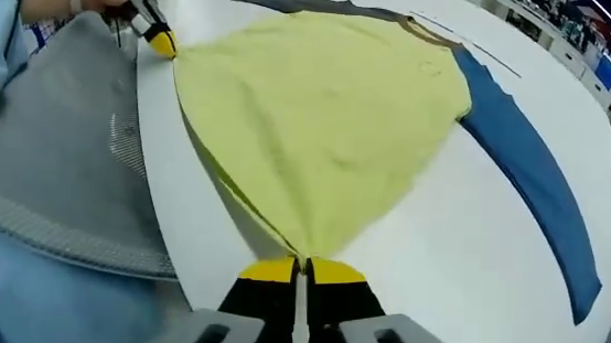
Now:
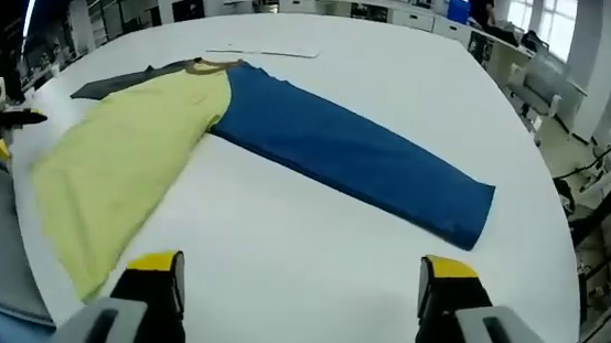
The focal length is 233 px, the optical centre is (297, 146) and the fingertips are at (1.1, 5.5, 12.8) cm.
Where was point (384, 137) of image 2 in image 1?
[574, 207]
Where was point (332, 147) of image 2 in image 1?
[551, 199]
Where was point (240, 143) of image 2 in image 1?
[494, 156]
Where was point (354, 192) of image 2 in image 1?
[556, 253]
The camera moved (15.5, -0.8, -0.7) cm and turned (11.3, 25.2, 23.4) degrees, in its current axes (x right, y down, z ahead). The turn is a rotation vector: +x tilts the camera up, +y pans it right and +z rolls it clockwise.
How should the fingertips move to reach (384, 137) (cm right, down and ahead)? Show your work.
In image 1: (574, 207)
Lens distortion: too large to triangulate
Depth ≈ 23.3 cm
Right of the camera ≈ 9.1 cm
Down from the camera ≈ -0.9 cm
Offset = (right, down, depth) - fingertips = (9.1, -0.9, 23.3) - (1.1, 5.5, 12.8) = (8.0, -6.4, 10.5) cm
Between the fingers? no
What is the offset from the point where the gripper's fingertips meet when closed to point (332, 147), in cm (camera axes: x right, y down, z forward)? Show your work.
In image 1: (551, 199)
Lens distortion: too large to triangulate
Depth ≈ 22.4 cm
Right of the camera = (x - centre x) · depth / focal length = (332 - 297) · 22.4 / 233 = 3.4 cm
Down from the camera = (y - centre y) · depth / focal length = (147 - 146) · 22.4 / 233 = 0.1 cm
Offset = (right, down, depth) - fingertips = (3.4, 0.1, 22.4) - (1.1, 5.5, 12.8) = (2.3, -5.4, 9.6) cm
Between the fingers? no
